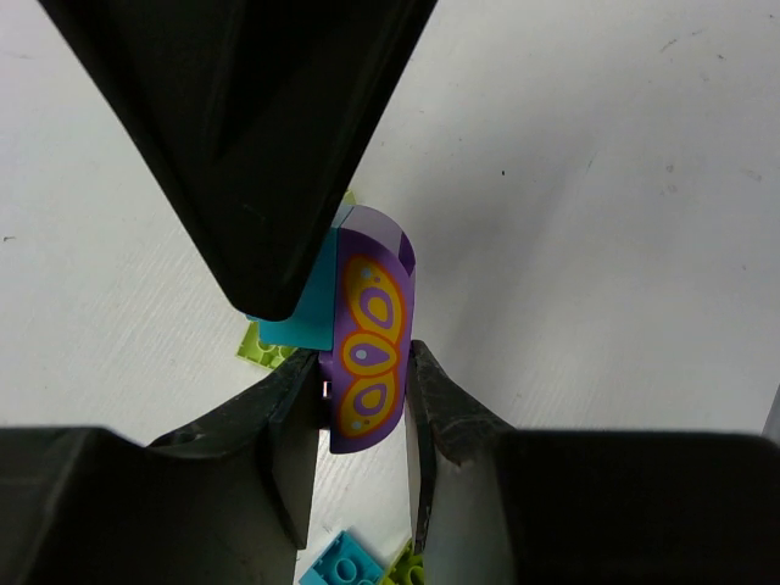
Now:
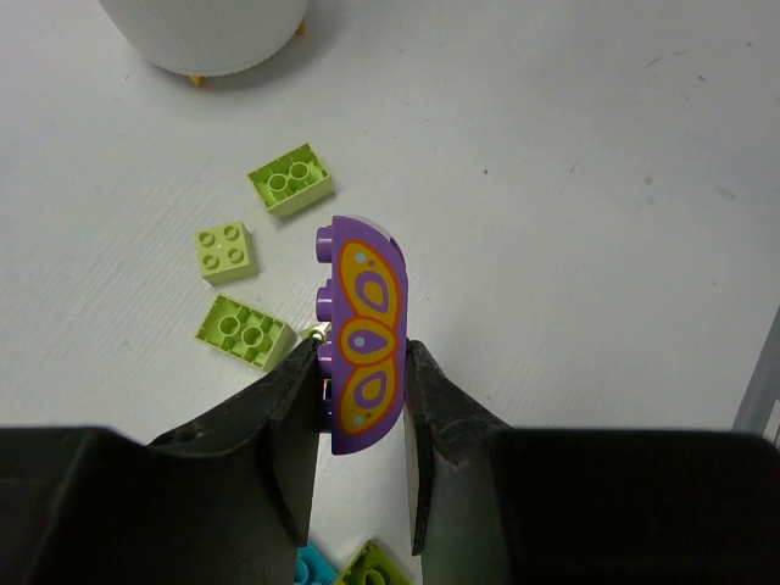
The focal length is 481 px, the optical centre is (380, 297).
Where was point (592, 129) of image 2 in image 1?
[609, 121]
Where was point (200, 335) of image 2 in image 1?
[240, 352]
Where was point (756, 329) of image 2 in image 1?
out of view
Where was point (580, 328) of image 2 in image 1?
[607, 322]
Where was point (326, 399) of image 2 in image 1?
moved
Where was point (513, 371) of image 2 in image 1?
[542, 368]
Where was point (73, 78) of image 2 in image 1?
[106, 117]
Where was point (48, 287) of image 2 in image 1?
[99, 315]
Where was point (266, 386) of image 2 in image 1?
on the gripper
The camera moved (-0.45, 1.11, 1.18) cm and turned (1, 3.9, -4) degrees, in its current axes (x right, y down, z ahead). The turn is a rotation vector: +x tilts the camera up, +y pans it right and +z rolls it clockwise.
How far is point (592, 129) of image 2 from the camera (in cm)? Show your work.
Same point in image 1: (609, 121)
Lens distortion: small
With the camera's turn undone = (609, 121) rotated by (-1, -3.9, 4) degrees = (580, 150)
Disparity in y = 150 - 129 = 21 px
Pixels from centre = 150 - 297 = -147 px
Depth = (focal length × move down - pixels from centre × move ahead) / disparity = (481 × 1.11 - (-147) × 1.18) / 21 = (533.91 - (-173.46)) / 21 = 707.37 / 21 = 33.7 cm
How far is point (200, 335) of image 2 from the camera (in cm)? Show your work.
Same point in image 1: (240, 352)
Lens distortion: small
With the camera's turn undone = (240, 352) rotated by (-1, -3.9, 4) degrees = (199, 351)
Disparity in y = 351 - 335 = 16 px
Pixels from centre = 351 - 297 = 54 px
Depth = (focal length × move down - pixels from centre × move ahead) / disparity = (481 × 1.11 - 54 × 1.18) / 16 = (533.91 - 63.72) / 16 = 470.19 / 16 = 29.4 cm
